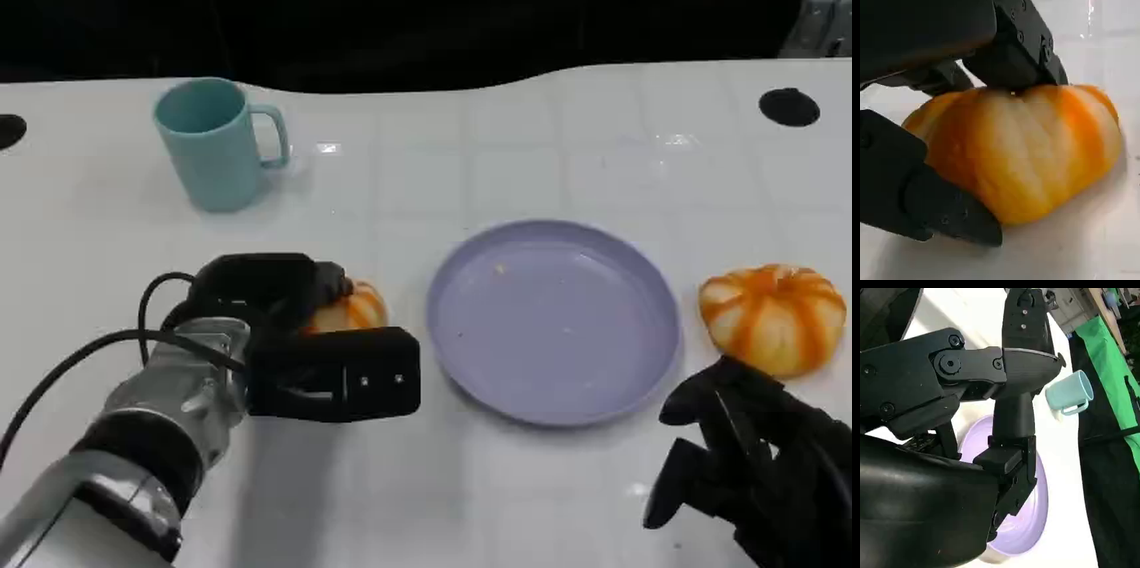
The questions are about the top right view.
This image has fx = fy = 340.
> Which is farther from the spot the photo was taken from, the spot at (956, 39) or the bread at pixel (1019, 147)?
The bread at pixel (1019, 147).
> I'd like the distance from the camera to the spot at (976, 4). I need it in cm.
8.1 centimetres.
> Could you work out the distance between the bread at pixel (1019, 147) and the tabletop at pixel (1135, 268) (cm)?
6.2 centimetres.
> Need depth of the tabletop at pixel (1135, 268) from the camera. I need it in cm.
12.4 centimetres.
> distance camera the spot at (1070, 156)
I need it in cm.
13.2 centimetres.
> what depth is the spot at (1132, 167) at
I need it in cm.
15.8 centimetres.
